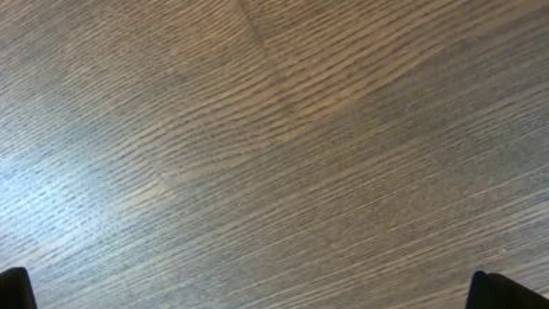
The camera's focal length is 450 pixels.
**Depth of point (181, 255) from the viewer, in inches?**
9.2 inches.

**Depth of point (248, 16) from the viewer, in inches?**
8.4 inches.

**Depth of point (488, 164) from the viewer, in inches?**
8.3 inches.

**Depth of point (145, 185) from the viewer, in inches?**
9.1 inches.

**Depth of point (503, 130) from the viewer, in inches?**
8.2 inches.

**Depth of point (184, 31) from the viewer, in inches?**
8.6 inches.

